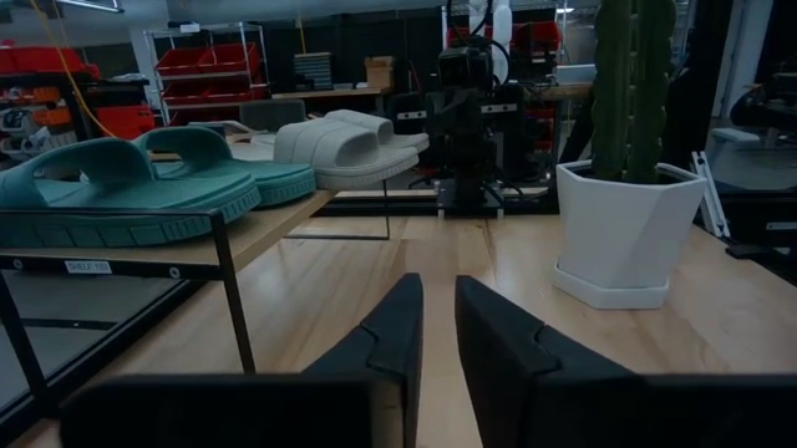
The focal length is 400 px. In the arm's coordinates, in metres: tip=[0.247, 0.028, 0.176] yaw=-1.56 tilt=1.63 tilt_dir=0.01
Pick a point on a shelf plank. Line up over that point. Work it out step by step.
Shelf plank: pixel (280, 218)
Where the gripper would land: below the image
Error right in the image ≈ -0.113 m
Error up in the image ≈ 0.220 m
Image right, in the arm's axes = (cos(yaw), sin(yaw)) = (cos(-1.56), sin(-1.56)) = (0.011, -1.000)
Image up, in the arm's axes = (-sin(yaw), cos(yaw)) = (1.000, 0.011)
Move = error right * image right + error up * image up = -0.113 * (0.011, -1.000) + 0.220 * (1.000, 0.011) = (0.219, 0.115) m
New position = tip + move = (0.247, 0.028) + (0.219, 0.115) = (0.466, 0.143) m
Distance to move = sqrt(0.219^2 + 0.115^2) = 0.247 m
Already lined up (within 0.02 m)? 0.247 >= 0.02, so no
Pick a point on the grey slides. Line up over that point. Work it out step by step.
Grey slides: pixel (349, 141)
Where the gripper would land: below the image
Error right in the image ≈ -0.070 m
Error up in the image ≈ 0.357 m
Image right, in the arm's axes = (cos(yaw), sin(yaw)) = (cos(-1.56), sin(-1.56)) = (0.011, -1.000)
Image up, in the arm's axes = (-sin(yaw), cos(yaw)) = (1.000, 0.011)
Move = error right * image right + error up * image up = -0.070 * (0.011, -1.000) + 0.357 * (1.000, 0.011) = (0.356, 0.074) m
New position = tip + move = (0.247, 0.028) + (0.356, 0.074) = (0.603, 0.102) m
Distance to move = sqrt(0.356^2 + 0.074^2) = 0.364 m
Already lined up (within 0.02 m)? 0.364 >= 0.02, so no
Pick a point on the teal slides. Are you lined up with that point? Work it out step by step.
Teal slides: pixel (125, 187)
Where the gripper would land: below the image
Error right in the image ≈ -0.253 m
Error up in the image ≈ 0.242 m
Image right, in the arm's axes = (cos(yaw), sin(yaw)) = (cos(-1.56), sin(-1.56)) = (0.011, -1.000)
Image up, in the arm's axes = (-sin(yaw), cos(yaw)) = (1.000, 0.011)
Move = error right * image right + error up * image up = -0.253 * (0.011, -1.000) + 0.242 * (1.000, 0.011) = (0.239, 0.256) m
New position = tip + move = (0.247, 0.028) + (0.239, 0.256) = (0.486, 0.284) m
Distance to move = sqrt(0.239^2 + 0.256^2) = 0.350 m
Lined up (within 0.02 m)? 0.350 >= 0.02, so no
